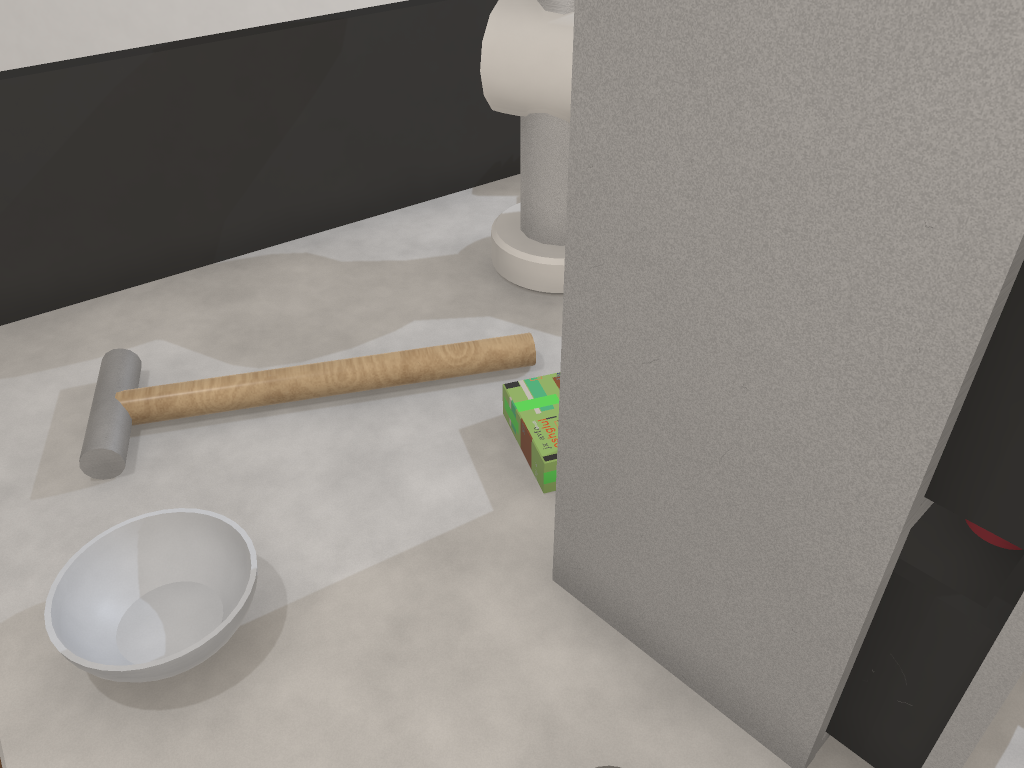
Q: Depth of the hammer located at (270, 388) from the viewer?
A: 59.4 cm
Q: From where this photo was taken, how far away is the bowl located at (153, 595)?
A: 47.5 cm
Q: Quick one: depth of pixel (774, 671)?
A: 37.8 cm
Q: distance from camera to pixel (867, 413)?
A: 28.3 cm
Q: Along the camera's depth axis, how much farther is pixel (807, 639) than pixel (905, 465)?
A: 7.2 cm
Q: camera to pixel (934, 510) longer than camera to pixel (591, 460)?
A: Yes
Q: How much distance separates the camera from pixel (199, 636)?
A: 45.4 cm
